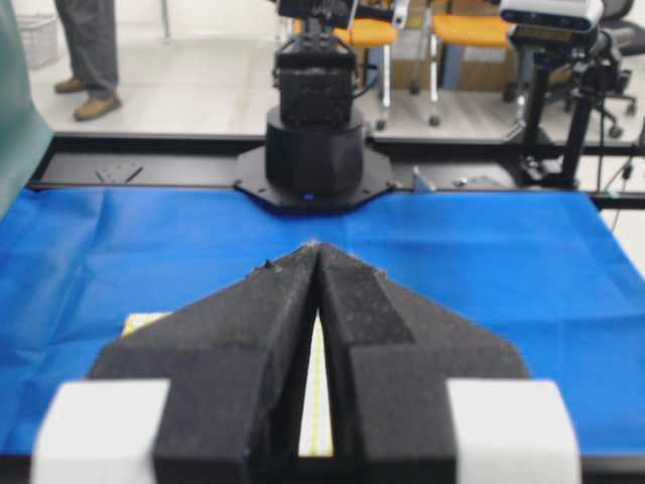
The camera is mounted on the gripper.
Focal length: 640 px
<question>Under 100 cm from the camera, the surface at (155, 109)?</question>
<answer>No.</answer>
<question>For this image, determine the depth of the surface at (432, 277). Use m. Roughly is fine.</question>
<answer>0.64 m from the camera.</answer>
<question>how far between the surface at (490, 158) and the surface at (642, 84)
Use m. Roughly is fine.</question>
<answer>approx 2.72 m</answer>
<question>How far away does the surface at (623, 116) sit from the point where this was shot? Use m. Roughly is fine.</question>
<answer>Around 3.07 m.</answer>
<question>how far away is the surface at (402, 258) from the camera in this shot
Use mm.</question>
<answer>It's 666 mm away.</answer>
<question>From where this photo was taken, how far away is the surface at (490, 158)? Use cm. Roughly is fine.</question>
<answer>It's roughly 91 cm from the lens.</answer>
